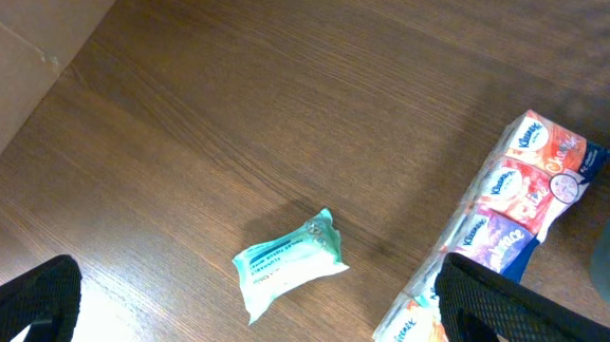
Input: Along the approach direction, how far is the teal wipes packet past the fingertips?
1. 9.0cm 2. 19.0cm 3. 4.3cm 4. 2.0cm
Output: 2.
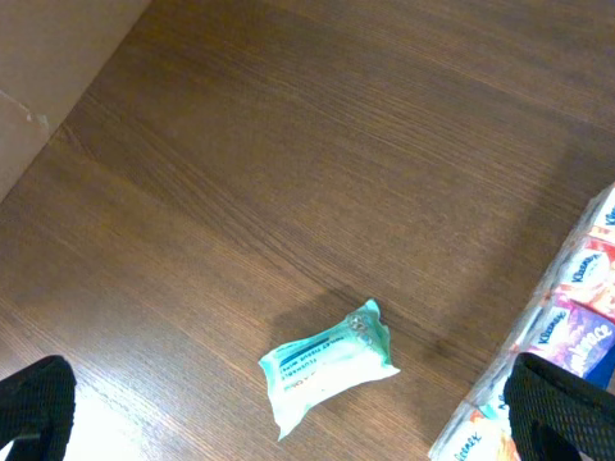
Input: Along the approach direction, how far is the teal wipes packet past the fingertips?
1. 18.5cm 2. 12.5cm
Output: 1.
